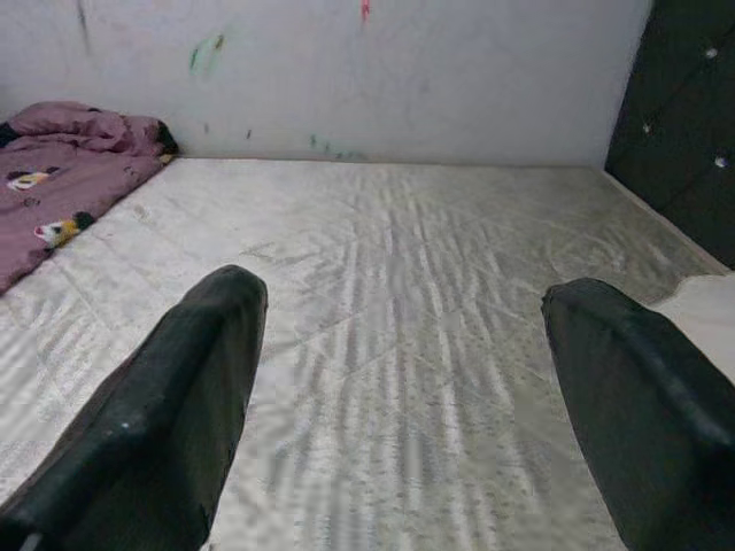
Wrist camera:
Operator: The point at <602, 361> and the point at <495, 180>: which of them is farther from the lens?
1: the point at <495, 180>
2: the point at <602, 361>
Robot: 1: the point at <495, 180>
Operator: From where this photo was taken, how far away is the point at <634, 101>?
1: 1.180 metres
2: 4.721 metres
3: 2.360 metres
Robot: 1: 1.180 metres
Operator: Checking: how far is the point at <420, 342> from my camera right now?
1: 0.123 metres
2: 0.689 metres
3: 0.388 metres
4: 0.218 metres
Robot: 2: 0.689 metres
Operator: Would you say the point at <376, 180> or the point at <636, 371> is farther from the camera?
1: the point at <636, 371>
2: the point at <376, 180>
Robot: 2: the point at <376, 180>
